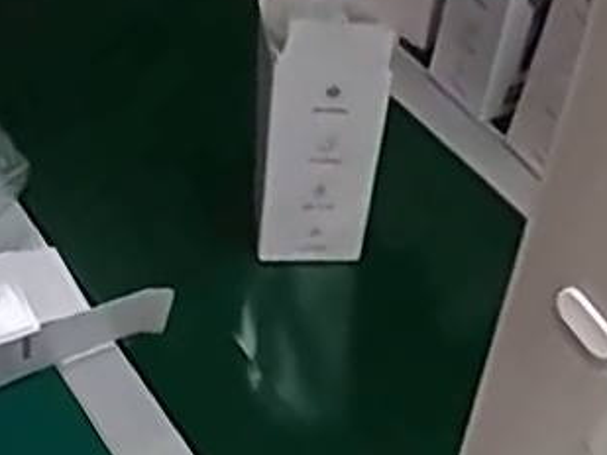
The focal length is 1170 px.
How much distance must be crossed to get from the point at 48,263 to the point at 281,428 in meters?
0.290

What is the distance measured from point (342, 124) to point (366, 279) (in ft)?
0.436

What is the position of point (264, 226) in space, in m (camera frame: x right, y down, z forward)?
(-0.027, 0.000, 0.786)

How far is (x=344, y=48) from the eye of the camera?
0.696 meters

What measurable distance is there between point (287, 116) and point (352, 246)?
12.1cm

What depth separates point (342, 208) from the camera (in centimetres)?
77.8

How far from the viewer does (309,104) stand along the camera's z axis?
0.716 metres

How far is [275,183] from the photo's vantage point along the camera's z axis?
0.756 m

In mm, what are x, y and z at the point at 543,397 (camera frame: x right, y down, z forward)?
(58, 41, 287)

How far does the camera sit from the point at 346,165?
75.3 centimetres

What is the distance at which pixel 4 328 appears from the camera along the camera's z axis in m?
0.653

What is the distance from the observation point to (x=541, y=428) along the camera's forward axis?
0.293 meters

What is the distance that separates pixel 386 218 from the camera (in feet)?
2.574

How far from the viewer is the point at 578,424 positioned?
0.917ft

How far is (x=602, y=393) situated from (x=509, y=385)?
3.3cm

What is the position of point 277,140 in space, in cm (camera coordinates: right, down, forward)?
(-1.6, -5.4, 73.2)

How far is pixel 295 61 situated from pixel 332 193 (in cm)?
10.7
